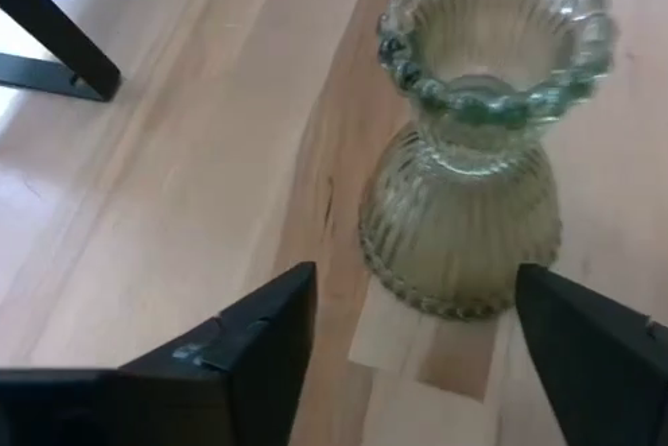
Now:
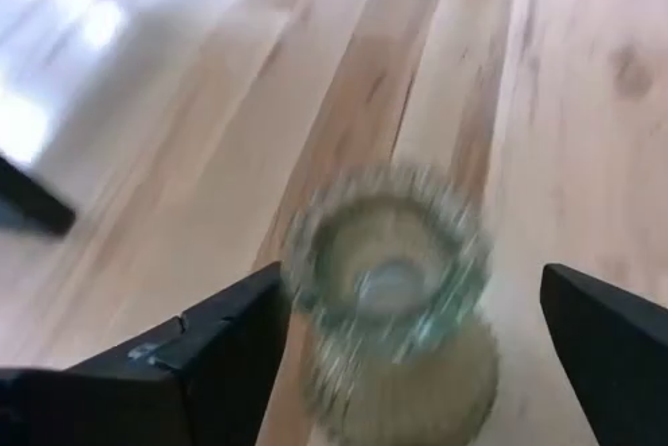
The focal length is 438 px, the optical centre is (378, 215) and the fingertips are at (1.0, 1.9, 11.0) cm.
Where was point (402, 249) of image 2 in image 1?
[495, 70]
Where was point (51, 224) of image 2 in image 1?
[98, 88]
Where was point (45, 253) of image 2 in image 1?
[95, 115]
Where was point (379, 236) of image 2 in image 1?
[470, 49]
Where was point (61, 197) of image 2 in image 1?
[109, 56]
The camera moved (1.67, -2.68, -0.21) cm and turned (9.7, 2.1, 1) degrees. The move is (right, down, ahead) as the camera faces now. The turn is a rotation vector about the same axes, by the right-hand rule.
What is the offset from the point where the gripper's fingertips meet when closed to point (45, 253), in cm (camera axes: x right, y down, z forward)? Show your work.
In image 1: (95, 115)
Lens distortion: small
Without the rotation = (95, 115) rotated by (-9.7, -2.1, -1) degrees = (78, 194)
Parallax in y = 194 - 253 = -59 px
Pixels from centre = 194 - 215 = -21 px
Depth = (focal length * move down - pixels from centre * move ahead) / parallax = (438 * (-2.68) - (-21) * (-0.21)) / (-59) = (-1173.84 - 4.41) / (-59) = -1178.25 / (-59) = 20.0 cm
Right of the camera: about -15.5 cm
Down from the camera: about 1.8 cm
From the fingertips = (right, down, depth) - fingertips = (-15.5, 1.8, 20.0) - (1.0, 1.9, 11.0) = (-16.5, -0.1, 9.0) cm
Between the fingers? no
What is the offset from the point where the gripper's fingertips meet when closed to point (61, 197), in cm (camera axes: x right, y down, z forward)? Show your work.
In image 1: (109, 56)
Lens distortion: small
Without the rotation = (109, 56) rotated by (-9.7, -2.1, -1) degrees = (97, 138)
Parallax in y = 138 - 197 = -59 px
Pixels from centre = 138 - 215 = -77 px
Depth = (focal length * move down - pixels from centre * move ahead) / parallax = (438 * (-2.68) - (-77) * (-0.21)) / (-59) = (-1173.84 - 16.17) / (-59) = -1190.01 / (-59) = 20.2 cm
Right of the camera: about -14.9 cm
Down from the camera: about -0.8 cm
From the fingertips = (right, down, depth) - fingertips = (-14.9, -0.8, 20.2) - (1.0, 1.9, 11.0) = (-15.9, -2.7, 9.2) cm
Between the fingers? no
